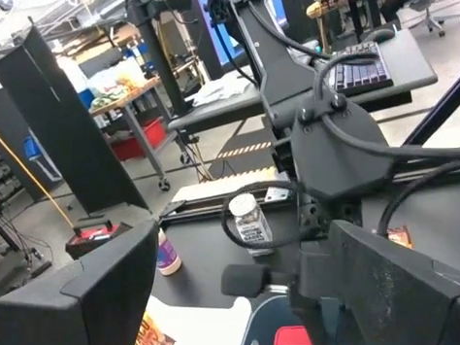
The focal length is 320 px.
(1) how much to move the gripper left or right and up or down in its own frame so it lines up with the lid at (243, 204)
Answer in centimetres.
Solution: 3.4 centimetres right, 16.8 centimetres down.
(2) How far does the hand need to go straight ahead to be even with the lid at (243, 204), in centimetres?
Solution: 38.7 centimetres.
